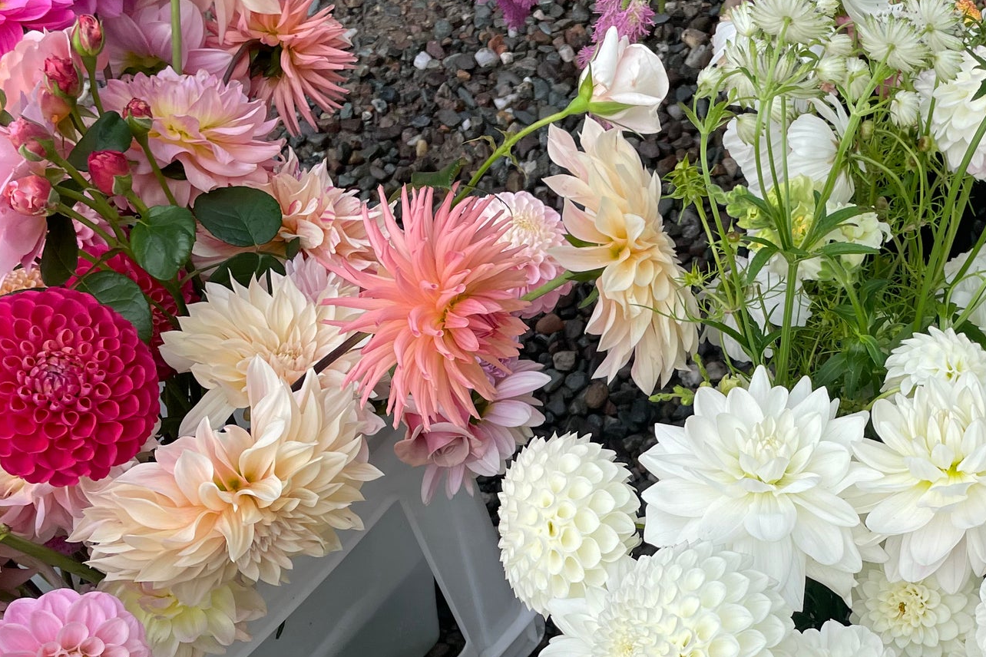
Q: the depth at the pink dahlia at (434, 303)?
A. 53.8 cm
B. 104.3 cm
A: B.
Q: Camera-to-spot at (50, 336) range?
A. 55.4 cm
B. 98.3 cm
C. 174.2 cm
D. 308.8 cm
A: B.
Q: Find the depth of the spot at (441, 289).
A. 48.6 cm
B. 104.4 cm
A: B.
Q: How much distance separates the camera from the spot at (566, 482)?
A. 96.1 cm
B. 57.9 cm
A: A.
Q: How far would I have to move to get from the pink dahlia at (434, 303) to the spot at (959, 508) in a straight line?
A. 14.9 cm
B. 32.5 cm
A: B.
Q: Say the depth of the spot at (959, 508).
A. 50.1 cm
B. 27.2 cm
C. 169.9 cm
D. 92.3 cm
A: D.
